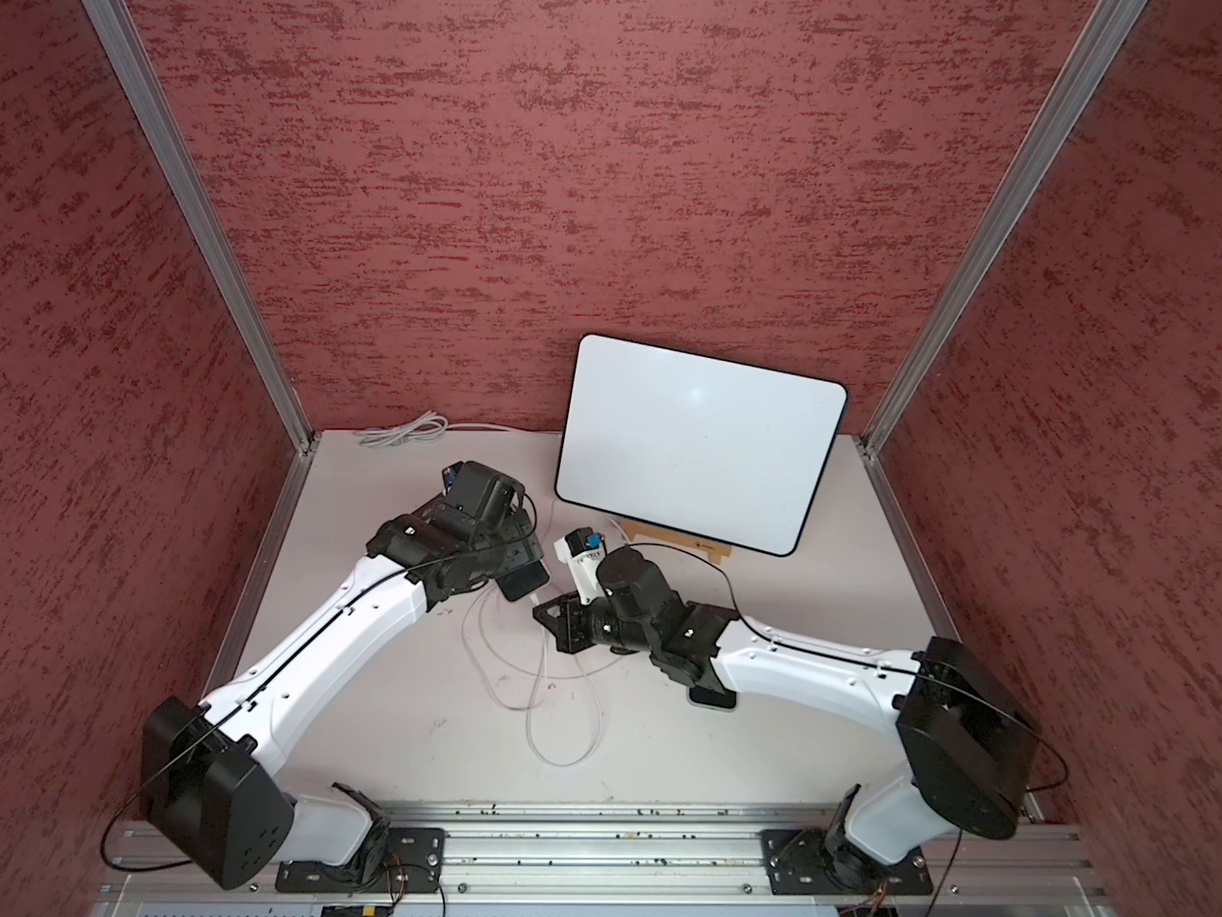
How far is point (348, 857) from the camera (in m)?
0.619
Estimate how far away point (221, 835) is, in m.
0.399
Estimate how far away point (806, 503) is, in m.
0.951
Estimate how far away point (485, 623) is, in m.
0.965
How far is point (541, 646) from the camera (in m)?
0.936
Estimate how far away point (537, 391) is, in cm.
118.7
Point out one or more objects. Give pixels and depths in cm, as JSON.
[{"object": "wooden board stand", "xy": [715, 553], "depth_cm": 102.2}, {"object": "white board black frame", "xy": [712, 448], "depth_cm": 91.8}, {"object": "white power strip cord", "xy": [429, 422], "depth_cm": 121.2}]
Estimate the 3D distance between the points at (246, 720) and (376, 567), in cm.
15.2
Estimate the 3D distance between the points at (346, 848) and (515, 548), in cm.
35.8
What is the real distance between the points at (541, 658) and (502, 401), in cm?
52.9
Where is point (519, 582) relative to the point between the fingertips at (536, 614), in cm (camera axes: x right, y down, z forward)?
-2.2, -4.5, -0.5
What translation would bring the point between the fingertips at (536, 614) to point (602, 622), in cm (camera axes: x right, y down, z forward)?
8.3, -1.2, -10.6
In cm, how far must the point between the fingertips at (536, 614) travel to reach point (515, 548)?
14.3
